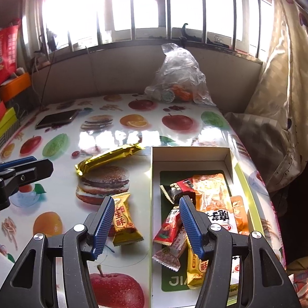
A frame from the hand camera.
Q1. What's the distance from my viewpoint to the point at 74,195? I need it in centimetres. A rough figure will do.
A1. About 21 cm.

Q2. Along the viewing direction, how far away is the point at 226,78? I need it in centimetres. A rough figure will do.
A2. About 52 cm.

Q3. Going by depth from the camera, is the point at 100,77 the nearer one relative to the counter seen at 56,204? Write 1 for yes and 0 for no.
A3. 0

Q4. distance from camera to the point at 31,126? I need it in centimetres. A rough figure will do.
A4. About 40 cm.

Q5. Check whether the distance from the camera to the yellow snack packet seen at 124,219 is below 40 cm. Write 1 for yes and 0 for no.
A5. 1

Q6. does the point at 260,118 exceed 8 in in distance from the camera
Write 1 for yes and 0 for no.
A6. 1

